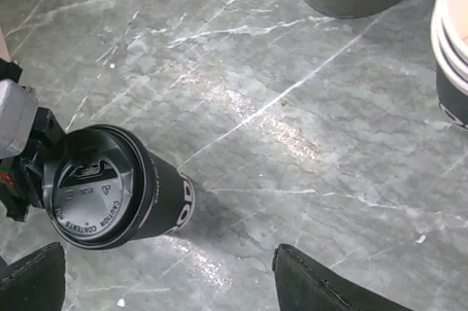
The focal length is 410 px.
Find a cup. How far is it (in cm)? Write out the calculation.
Location: (112, 194)
Edge pixels: (100, 125), (130, 240)
Size in pixels = sqrt((130 - 100)^2 + (240 - 125)^2) = 119 px
Actual size ≈ 7.4 cm
Depth = focal length * actual size / size in pixels = 410 * 7.4 / 119 = 25.5 cm
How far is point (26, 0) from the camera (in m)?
0.496
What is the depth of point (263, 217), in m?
0.342
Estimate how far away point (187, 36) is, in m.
0.390
